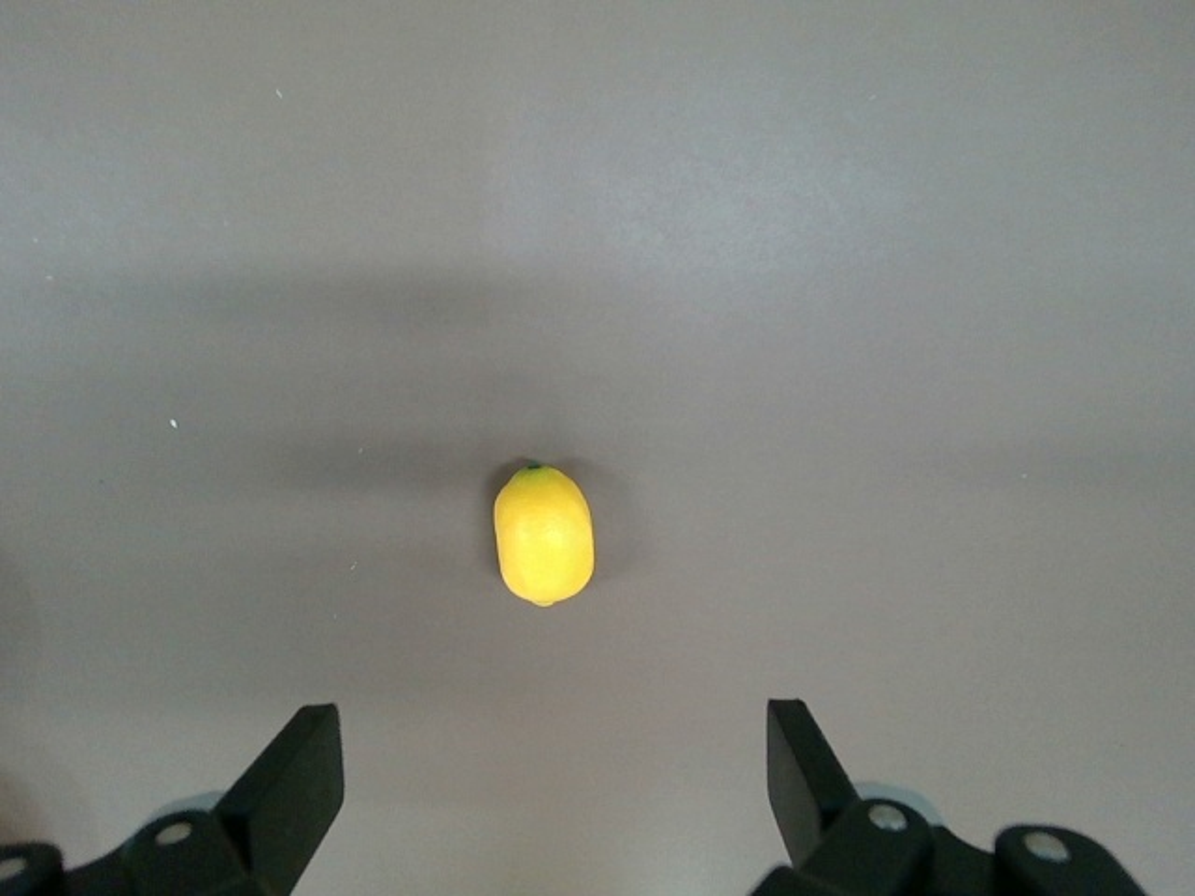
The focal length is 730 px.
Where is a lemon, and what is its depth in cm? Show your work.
Pixel: (546, 534)
Endpoints: (544, 465), (544, 605)
Size in the image = 605 − 465 = 140 px
True size ≈ 8.8 cm
Depth = focal length × true size ÷ size in the image = 730 × 8.8 ÷ 140 = 45.9 cm
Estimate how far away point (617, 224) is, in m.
0.438
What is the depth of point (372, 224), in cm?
43.4
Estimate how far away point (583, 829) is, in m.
0.557
